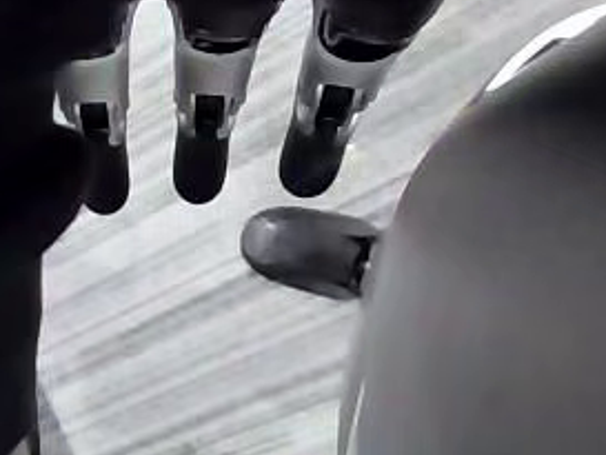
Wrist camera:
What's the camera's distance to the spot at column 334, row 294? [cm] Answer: 59 cm
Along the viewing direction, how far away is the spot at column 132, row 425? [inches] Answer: 25 in
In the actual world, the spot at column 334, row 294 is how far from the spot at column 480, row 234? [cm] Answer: 46 cm
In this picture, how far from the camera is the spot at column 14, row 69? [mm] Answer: 55 mm
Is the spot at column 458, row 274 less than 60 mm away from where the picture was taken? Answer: No
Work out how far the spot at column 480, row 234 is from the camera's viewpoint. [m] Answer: 0.14 m
